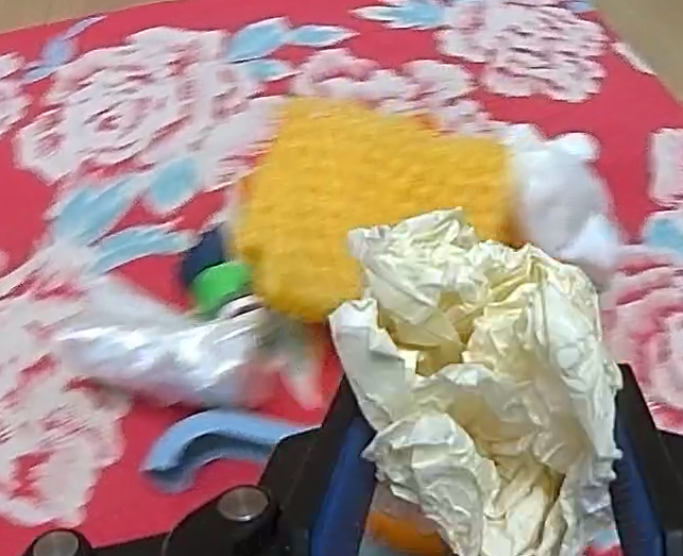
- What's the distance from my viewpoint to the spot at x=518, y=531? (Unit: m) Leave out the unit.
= 0.095
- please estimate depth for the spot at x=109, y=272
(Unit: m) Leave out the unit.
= 0.258
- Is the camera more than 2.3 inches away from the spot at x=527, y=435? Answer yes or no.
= Yes
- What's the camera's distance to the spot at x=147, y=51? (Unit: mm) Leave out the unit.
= 354
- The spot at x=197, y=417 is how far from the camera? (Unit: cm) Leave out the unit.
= 20.2
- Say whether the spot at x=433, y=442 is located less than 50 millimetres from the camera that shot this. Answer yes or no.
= No
